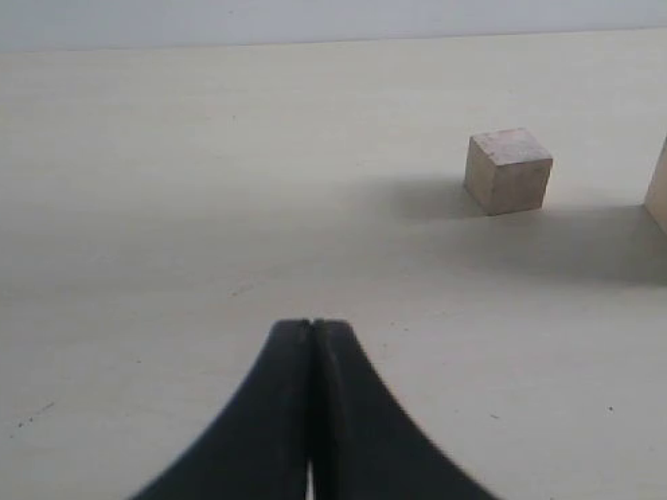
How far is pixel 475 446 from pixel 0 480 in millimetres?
208

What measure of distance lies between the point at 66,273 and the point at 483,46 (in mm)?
455

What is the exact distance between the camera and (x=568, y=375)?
34.2 cm

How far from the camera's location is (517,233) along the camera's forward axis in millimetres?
425

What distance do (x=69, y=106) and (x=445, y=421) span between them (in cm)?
41.0

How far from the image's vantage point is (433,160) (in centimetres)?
49.0

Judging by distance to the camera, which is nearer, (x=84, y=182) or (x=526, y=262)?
(x=526, y=262)

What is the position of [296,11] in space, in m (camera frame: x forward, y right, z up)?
(0.631, -0.036, 0.234)

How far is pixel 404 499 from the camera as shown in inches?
2.72

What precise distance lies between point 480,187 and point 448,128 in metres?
0.101

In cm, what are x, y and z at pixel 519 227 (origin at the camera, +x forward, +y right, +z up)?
(43.0, 11.9, 1.5)

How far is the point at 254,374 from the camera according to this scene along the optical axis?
0.315 ft

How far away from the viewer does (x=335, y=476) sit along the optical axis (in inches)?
3.02

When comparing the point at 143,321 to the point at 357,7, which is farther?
the point at 357,7

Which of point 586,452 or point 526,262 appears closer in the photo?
point 586,452

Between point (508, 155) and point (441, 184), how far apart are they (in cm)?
5.8

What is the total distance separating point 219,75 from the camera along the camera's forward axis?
59.7cm

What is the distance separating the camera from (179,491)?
6.9 centimetres

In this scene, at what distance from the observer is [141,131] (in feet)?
1.701

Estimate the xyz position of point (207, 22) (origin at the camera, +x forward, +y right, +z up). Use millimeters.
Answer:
(630, -123, 223)

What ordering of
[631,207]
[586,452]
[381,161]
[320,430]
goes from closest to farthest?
[320,430] → [586,452] → [631,207] → [381,161]

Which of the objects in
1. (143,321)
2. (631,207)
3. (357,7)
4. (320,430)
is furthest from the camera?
(357,7)

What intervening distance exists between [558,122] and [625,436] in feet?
0.947
